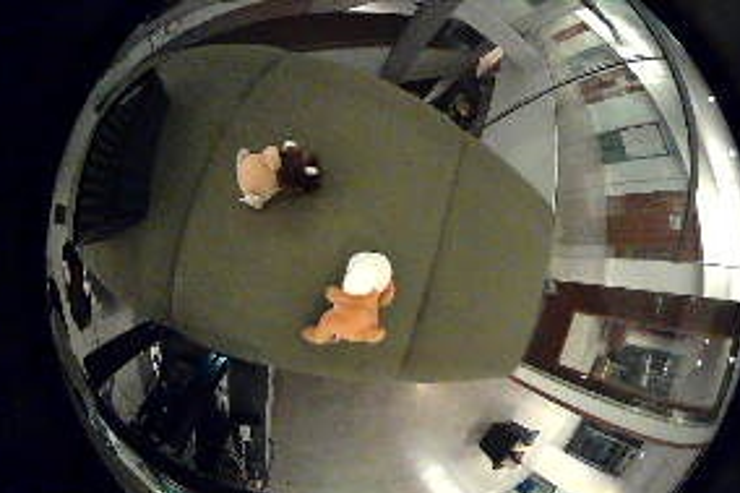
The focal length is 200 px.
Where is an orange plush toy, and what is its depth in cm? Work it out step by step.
Pixel: (368, 293)
Opposite edges: (349, 259), (349, 340)
Apparent size = 340 − 259 = 81 px
Real size ≈ 13.8 cm
Distance from the camera = focal length × real size / apparent size = 200 × 13.8 / 81 = 34.1 cm
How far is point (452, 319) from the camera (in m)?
0.506
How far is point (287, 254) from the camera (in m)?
0.344
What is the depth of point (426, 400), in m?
1.049
